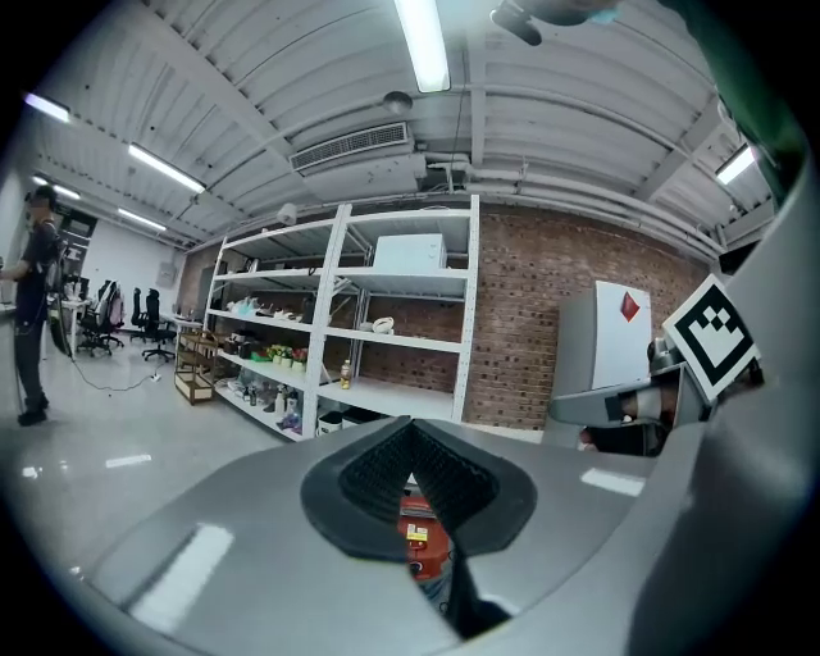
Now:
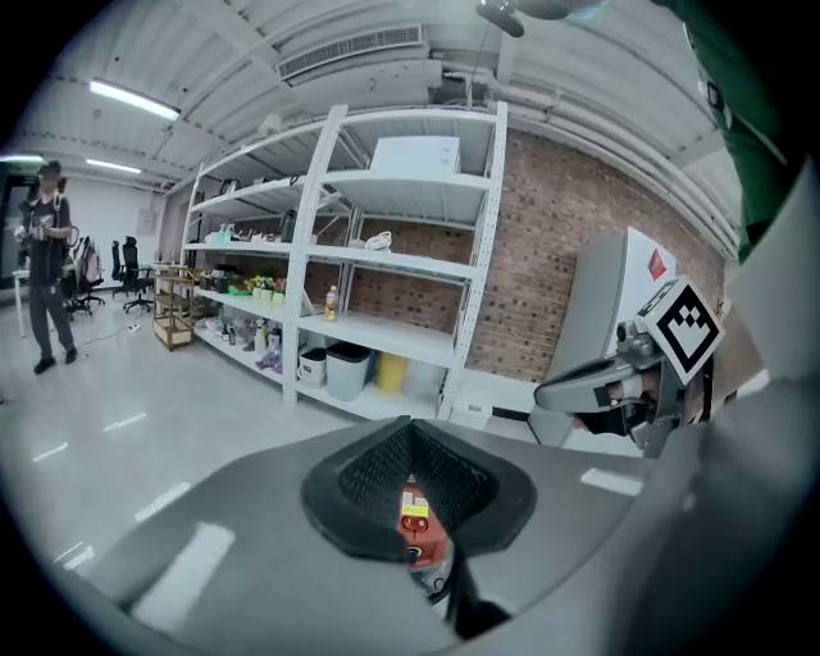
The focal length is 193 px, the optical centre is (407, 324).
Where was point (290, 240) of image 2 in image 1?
[310, 321]
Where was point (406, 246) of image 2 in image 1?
[407, 318]
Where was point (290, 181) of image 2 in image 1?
[308, 271]
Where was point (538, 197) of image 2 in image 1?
[518, 263]
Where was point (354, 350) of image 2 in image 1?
[366, 415]
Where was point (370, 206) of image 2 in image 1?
[375, 287]
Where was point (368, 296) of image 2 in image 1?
[376, 363]
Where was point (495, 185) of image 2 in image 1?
[471, 274]
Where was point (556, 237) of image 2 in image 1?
[538, 295]
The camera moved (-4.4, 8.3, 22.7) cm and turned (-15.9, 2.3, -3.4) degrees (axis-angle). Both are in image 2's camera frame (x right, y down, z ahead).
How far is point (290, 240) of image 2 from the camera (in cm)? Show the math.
Same point in image 1: (310, 321)
Lens distortion: too large to triangulate
Estimated depth ≈ 103.1 cm
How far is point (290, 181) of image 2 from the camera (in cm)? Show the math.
Same point in image 1: (308, 271)
Lens distortion: too large to triangulate
Estimated depth ≈ 90.6 cm
